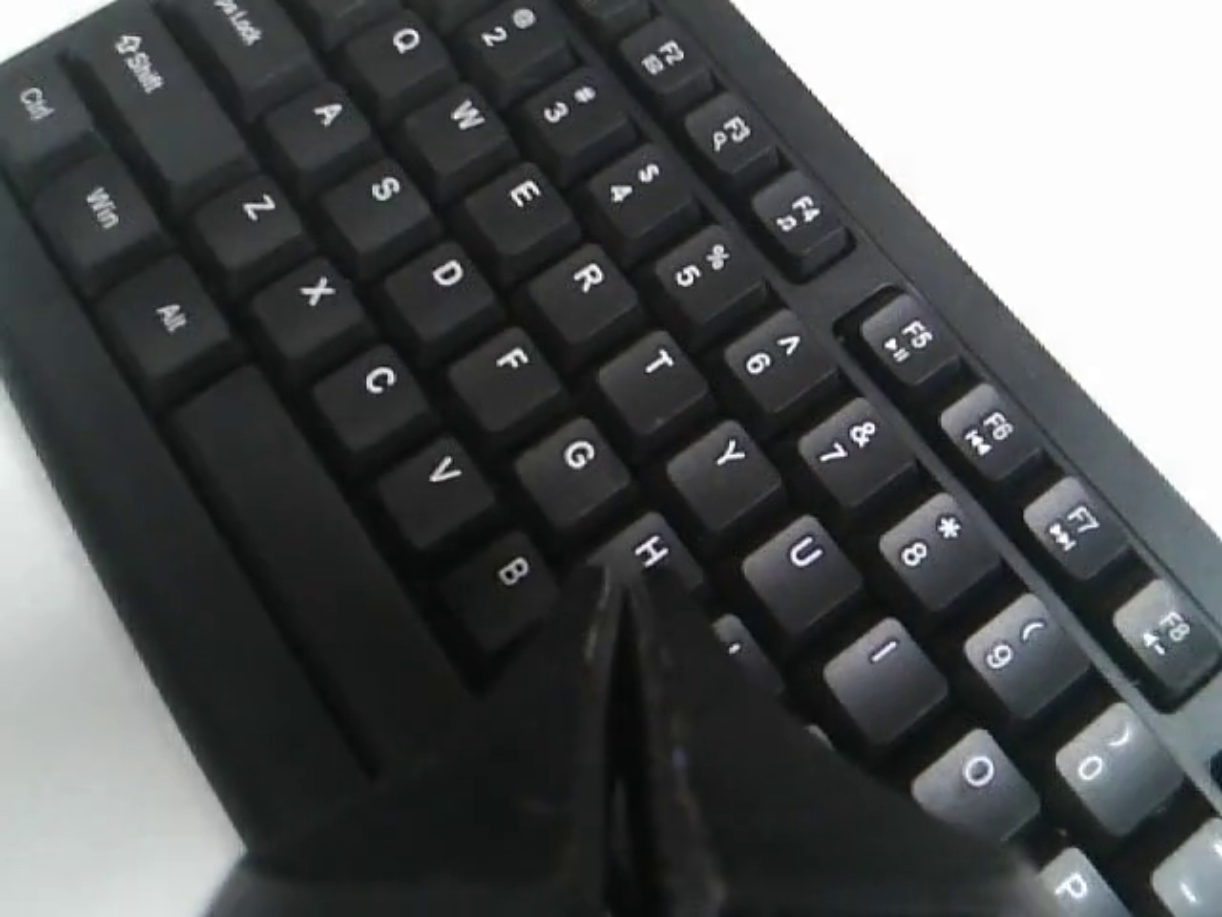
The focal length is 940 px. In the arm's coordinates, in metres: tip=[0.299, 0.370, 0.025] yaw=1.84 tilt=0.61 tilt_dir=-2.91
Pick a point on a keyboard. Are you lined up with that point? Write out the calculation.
Keyboard: pixel (417, 306)
Where the gripper would land if lowered vertically: (614, 685)
Gap right in the image ≈ -0.033 m
Gap up in the image ≈ 0.059 m
Image right, in the arm's axes = (cos(yaw), sin(yaw)) = (cos(1.84), sin(1.84)) = (-0.266, 0.964)
Image up, in the arm's axes = (-sin(yaw), cos(yaw)) = (-0.964, -0.266)
Move = gap right × image right + gap up × image up = -0.033 × (-0.266, 0.964) + 0.059 × (-0.964, -0.266) = (-0.048, -0.048) m
New position = tip + move = (0.299, 0.370) + (-0.048, -0.048) = (0.251, 0.322) m
Distance to move = √((-0.048)² + (-0.048)²) = 0.068 m
Lined up (within 0.02 m)? 0.068 ≥ 0.02, so no
